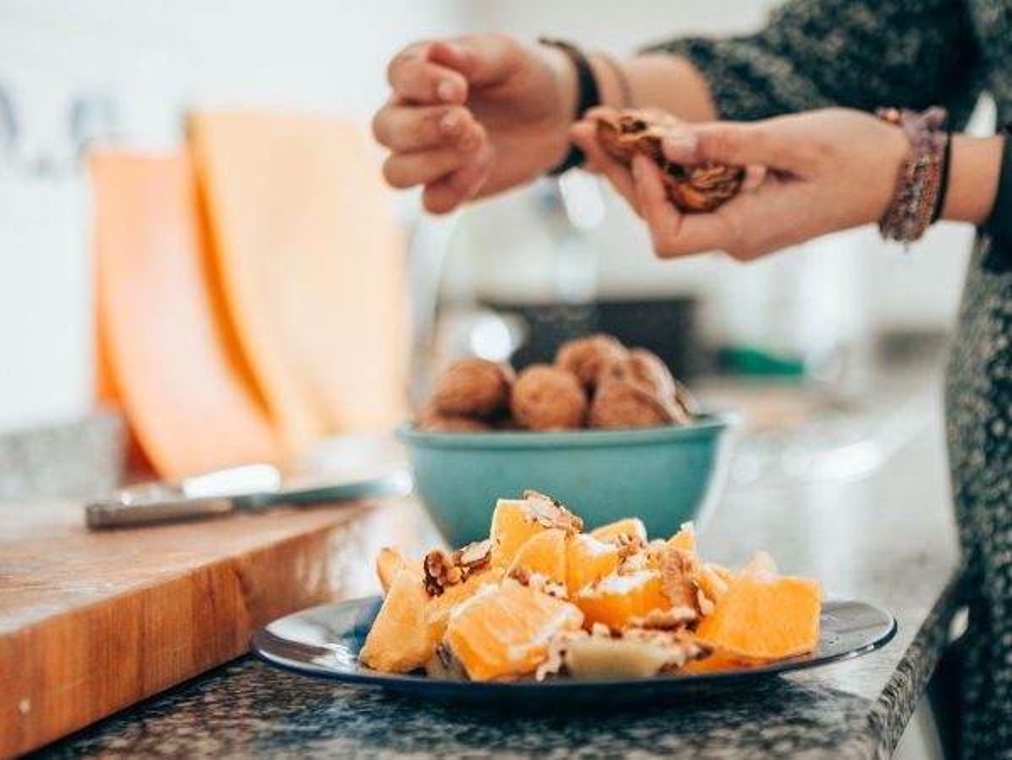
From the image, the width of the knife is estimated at 23mm.
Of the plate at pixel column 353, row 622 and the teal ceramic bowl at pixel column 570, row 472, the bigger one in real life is the plate.
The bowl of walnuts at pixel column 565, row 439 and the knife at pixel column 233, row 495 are 183mm apart.
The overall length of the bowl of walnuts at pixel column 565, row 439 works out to 164mm.
